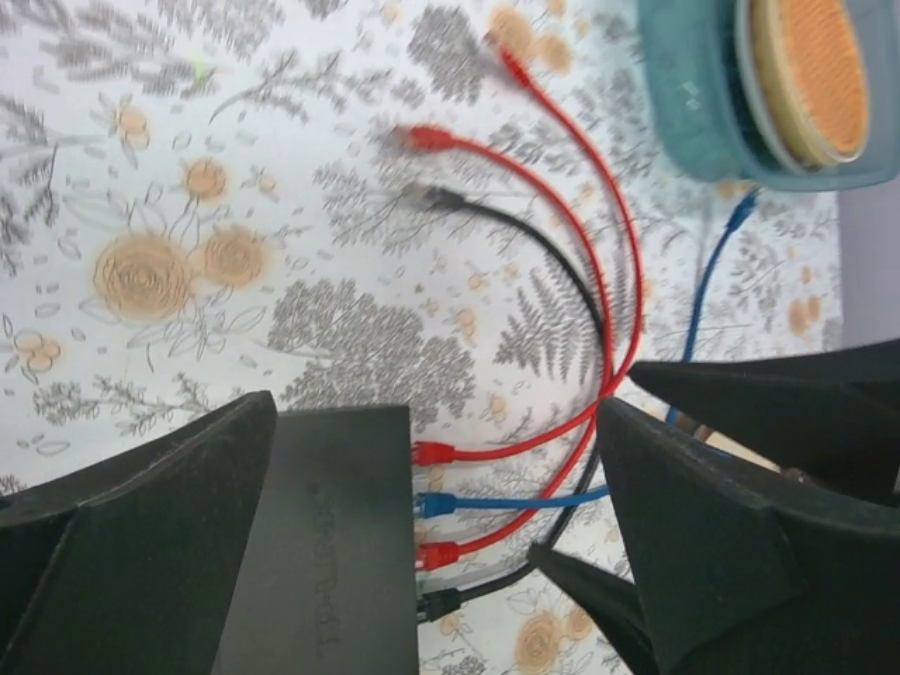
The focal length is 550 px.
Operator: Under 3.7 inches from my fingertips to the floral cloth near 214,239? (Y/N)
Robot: N
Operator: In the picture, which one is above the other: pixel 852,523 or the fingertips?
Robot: the fingertips
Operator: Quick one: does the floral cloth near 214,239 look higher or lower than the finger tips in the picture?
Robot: higher
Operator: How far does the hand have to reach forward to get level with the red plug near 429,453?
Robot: approximately 0.067 metres
